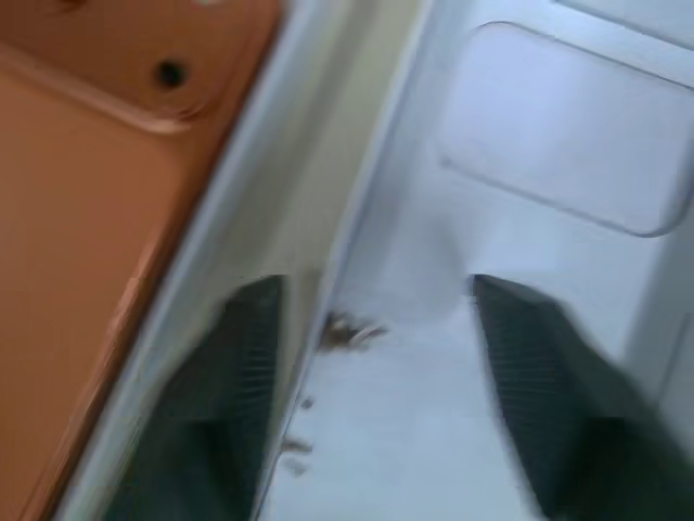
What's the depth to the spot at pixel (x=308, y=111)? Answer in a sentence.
In camera coordinates, the spot at pixel (x=308, y=111) has a depth of 11.0 centimetres.

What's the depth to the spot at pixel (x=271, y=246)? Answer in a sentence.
In camera coordinates, the spot at pixel (x=271, y=246) has a depth of 11.1 centimetres.

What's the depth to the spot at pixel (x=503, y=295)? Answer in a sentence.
In camera coordinates, the spot at pixel (x=503, y=295) has a depth of 8.7 centimetres.

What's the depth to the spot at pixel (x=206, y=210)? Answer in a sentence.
In camera coordinates, the spot at pixel (x=206, y=210) has a depth of 9.6 centimetres.

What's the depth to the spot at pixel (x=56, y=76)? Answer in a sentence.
In camera coordinates, the spot at pixel (x=56, y=76) has a depth of 9.2 centimetres.

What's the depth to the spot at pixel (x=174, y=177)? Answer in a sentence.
In camera coordinates, the spot at pixel (x=174, y=177) has a depth of 9.2 centimetres.

